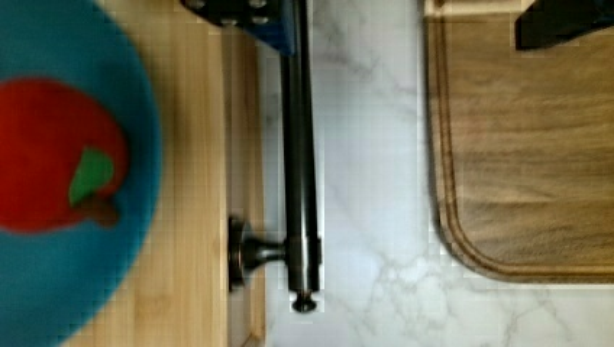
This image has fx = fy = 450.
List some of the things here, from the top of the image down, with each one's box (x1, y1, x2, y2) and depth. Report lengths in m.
- blue plate: [0, 0, 161, 347]; 0.247 m
- wooden drawer box: [67, 0, 265, 347]; 0.263 m
- brown wooden cutting board: [426, 10, 614, 282]; 0.360 m
- red plush apple: [0, 78, 129, 234]; 0.193 m

